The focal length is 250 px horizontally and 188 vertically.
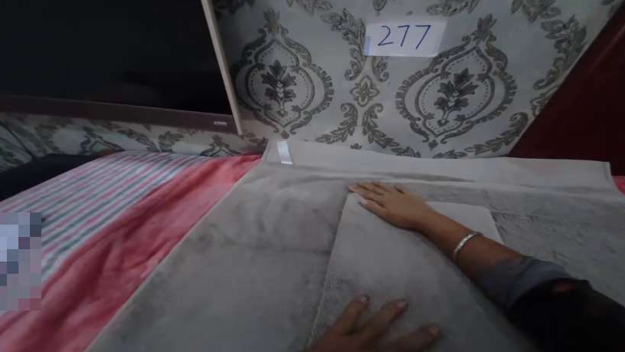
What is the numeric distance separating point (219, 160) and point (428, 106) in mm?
466

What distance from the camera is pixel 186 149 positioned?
0.694 meters

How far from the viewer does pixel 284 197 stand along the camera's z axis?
0.471 meters

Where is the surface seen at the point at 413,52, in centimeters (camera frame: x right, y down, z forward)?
(17.9, -28.4, 41.8)

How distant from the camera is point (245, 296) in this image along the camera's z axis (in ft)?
1.016

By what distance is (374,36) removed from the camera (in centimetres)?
41.1

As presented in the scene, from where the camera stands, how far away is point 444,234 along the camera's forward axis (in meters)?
0.323

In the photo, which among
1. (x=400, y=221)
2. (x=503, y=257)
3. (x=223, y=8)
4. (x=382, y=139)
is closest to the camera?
(x=503, y=257)

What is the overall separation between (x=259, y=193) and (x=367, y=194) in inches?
8.18

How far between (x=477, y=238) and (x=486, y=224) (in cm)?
10.6

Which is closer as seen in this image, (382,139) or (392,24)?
(392,24)

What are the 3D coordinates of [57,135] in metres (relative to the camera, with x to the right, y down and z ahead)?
(-0.698, -0.145, 0.734)

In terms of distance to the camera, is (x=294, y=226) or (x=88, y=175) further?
(x=88, y=175)

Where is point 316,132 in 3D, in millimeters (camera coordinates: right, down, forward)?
(12, -134, 581)

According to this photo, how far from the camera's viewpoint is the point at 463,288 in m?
0.293

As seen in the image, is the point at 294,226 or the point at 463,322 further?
the point at 294,226

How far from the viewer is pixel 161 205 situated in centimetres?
45.4

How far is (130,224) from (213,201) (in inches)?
4.84

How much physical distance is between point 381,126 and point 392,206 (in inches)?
9.88

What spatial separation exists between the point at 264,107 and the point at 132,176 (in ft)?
1.170

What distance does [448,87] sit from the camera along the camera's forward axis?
17.86 inches

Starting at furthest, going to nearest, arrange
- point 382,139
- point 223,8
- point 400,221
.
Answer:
point 382,139 → point 223,8 → point 400,221

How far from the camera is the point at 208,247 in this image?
14.63 inches
